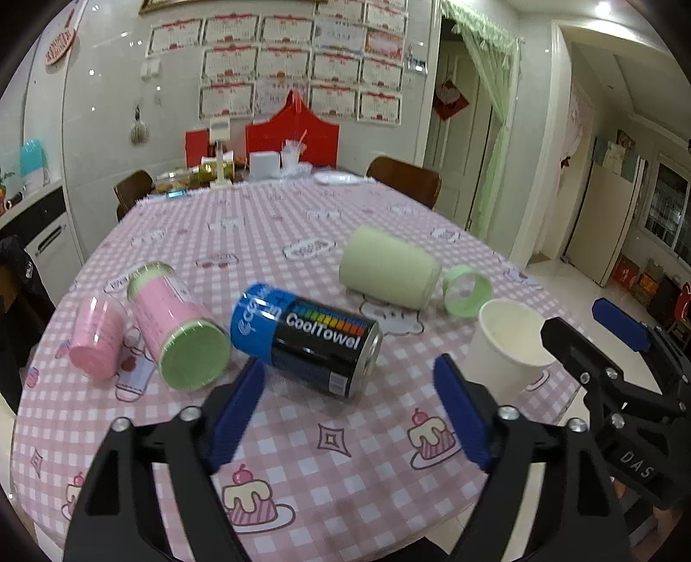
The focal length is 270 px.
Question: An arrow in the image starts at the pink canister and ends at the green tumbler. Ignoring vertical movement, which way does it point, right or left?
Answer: right

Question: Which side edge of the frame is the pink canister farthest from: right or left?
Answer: right

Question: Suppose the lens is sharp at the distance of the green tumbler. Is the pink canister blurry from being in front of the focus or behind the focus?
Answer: in front of the focus

